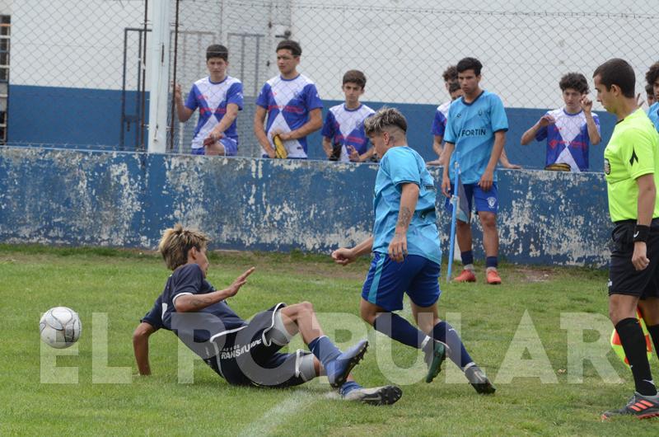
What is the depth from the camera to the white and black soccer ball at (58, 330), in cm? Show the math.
Edges: (39, 327), (82, 327)
True span parallel to the image plane ≈ 27.3 cm
Apparent span = 82 - 39 = 43 px
Focal length ≈ 2080 px
Depth = focal length × true span / apparent span = 2080 × 27.3 / 43 = 1320.6 cm
